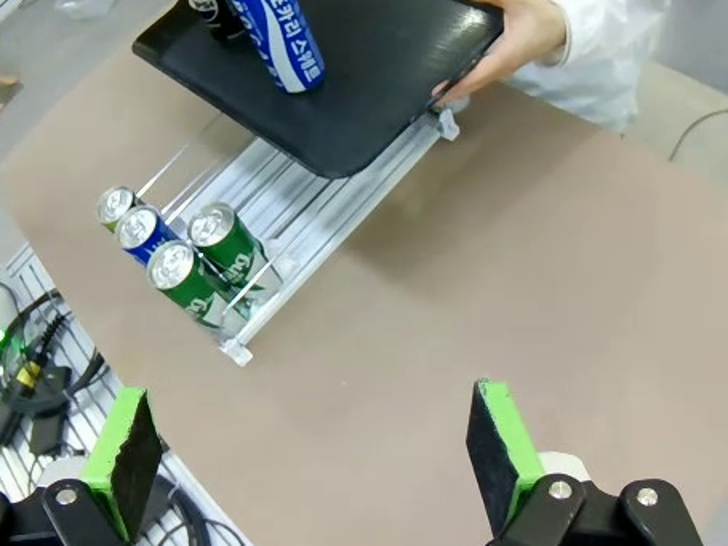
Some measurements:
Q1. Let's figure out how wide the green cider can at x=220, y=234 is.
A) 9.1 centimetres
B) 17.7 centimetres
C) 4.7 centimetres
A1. C)

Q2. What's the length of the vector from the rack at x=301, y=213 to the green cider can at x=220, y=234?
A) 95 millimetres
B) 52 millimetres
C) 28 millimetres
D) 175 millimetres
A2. D)

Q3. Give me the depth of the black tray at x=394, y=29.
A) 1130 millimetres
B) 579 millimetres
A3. B)

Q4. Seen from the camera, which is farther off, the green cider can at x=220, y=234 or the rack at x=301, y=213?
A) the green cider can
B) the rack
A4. B)

